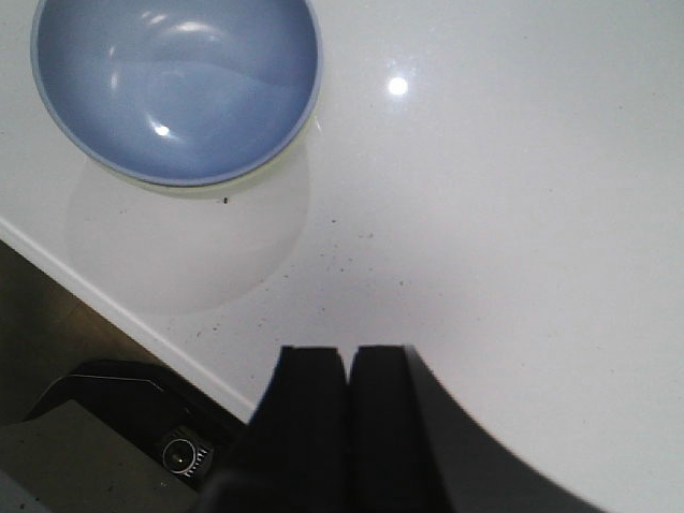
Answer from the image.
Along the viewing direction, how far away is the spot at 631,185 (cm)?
32.1
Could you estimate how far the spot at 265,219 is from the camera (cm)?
30.8
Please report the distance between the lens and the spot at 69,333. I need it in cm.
111.2
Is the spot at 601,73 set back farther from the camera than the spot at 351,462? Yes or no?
Yes.
